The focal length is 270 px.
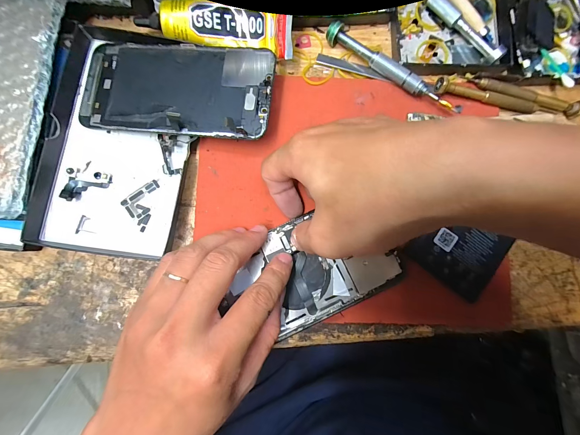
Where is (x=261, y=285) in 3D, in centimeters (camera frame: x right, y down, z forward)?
(-1.8, 4.4, 16.9)

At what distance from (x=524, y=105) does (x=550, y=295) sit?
0.526 feet

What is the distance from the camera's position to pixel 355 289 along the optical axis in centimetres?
20.6

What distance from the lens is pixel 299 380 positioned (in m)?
0.359

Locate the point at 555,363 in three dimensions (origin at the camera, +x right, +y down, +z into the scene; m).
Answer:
(0.390, 0.215, 0.388)

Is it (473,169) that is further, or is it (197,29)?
(197,29)

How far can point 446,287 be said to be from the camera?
0.208 m

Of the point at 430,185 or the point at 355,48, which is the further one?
the point at 355,48

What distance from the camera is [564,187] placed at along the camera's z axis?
3.19 inches

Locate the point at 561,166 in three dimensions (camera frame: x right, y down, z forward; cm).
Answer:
(8.3, -1.5, 8.1)

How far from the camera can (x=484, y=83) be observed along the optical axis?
0.735ft

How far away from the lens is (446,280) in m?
0.208

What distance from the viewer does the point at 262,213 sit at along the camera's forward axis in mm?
216

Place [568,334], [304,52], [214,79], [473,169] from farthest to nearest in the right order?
1. [568,334]
2. [304,52]
3. [214,79]
4. [473,169]

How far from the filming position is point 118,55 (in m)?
0.219

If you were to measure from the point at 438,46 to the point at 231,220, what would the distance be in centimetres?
23.6

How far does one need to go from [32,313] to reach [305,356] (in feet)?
0.984

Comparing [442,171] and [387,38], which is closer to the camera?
[442,171]

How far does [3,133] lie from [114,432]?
213mm

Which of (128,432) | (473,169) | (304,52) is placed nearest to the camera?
(473,169)

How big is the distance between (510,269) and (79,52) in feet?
1.295

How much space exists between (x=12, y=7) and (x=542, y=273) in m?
0.464

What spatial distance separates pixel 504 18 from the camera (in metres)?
0.230
